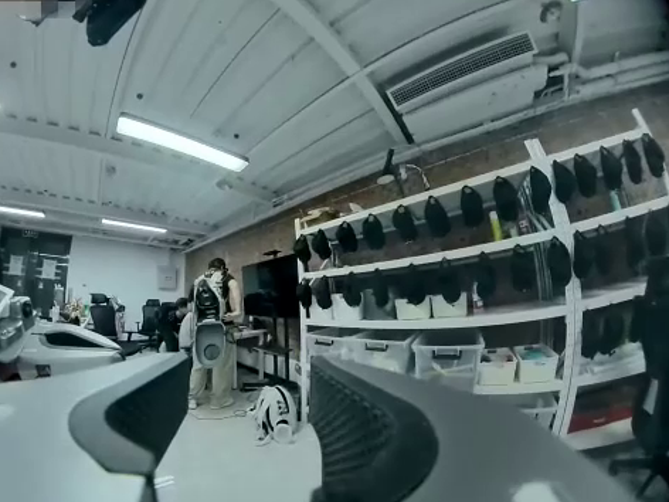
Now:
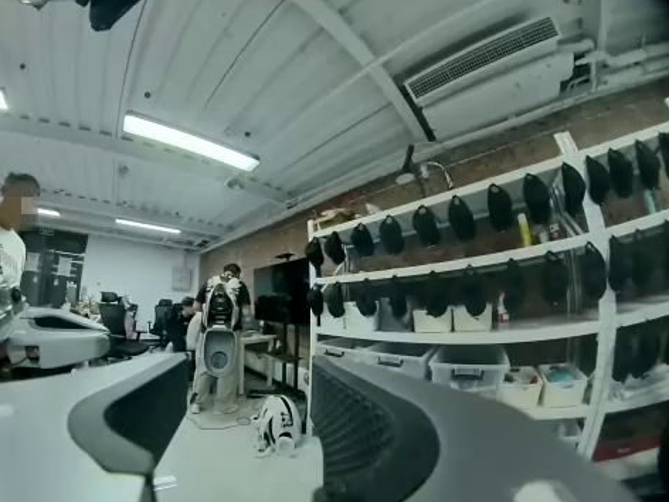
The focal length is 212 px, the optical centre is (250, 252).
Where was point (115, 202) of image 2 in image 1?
[100, 202]
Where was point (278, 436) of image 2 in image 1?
[276, 423]
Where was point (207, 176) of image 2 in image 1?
[195, 176]
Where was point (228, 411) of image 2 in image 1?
[225, 405]
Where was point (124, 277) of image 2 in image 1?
[108, 277]
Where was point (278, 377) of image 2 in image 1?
[270, 370]
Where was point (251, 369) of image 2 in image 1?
[243, 364]
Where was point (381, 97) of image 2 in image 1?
[365, 103]
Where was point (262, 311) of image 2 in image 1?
[251, 307]
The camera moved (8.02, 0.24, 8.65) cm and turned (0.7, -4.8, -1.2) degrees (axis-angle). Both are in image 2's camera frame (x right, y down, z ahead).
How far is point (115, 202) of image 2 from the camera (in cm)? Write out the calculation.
In image 1: (100, 202)
Lens distortion: too large to triangulate
Depth by eye ≈ 342.3 cm
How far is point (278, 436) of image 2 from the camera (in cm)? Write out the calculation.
In image 1: (276, 423)
Lens distortion: too large to triangulate
Depth by eye ≈ 135.1 cm
